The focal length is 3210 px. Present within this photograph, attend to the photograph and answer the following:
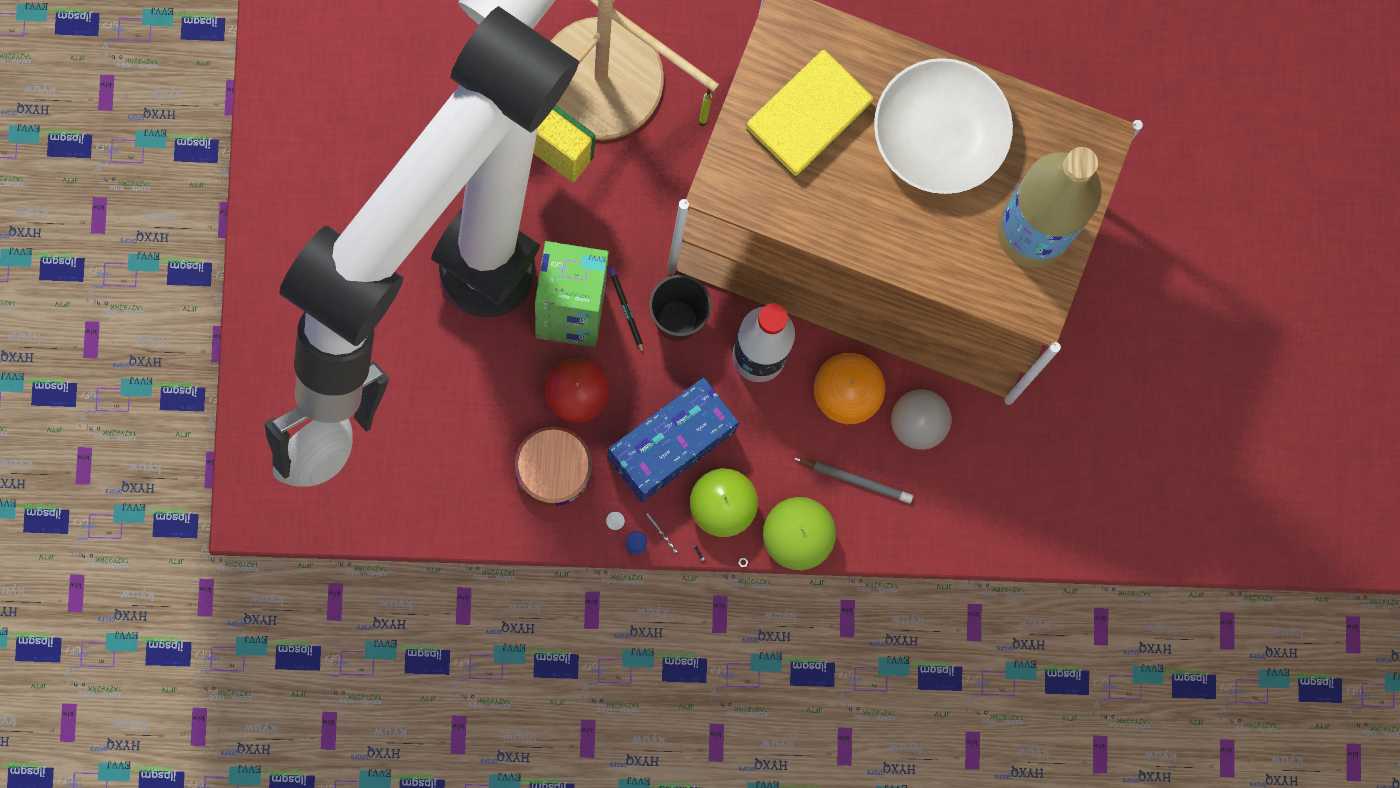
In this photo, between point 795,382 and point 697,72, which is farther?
point 795,382

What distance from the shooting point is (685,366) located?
3.59 m

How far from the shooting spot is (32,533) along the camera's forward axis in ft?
14.03

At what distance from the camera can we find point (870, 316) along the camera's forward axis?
3603mm

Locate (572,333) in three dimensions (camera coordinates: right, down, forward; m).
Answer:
(-0.140, -0.066, 3.528)

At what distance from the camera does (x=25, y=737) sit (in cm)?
423.3

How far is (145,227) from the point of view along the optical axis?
4.35 metres

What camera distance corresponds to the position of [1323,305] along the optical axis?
143.25 inches

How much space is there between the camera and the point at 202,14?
4403 mm

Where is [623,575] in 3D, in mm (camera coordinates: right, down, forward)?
(-103, 243, 4304)

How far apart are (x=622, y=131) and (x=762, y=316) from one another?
362 mm

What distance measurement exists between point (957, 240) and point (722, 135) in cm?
26.4

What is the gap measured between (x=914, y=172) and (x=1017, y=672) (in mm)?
1206

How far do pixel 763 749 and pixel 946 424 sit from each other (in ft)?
2.87

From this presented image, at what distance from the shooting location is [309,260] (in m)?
3.05

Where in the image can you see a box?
(570, 293)

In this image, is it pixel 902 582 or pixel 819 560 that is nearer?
pixel 819 560

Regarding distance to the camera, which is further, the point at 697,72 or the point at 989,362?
the point at 989,362

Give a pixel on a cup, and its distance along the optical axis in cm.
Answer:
(679, 307), 360.0 cm
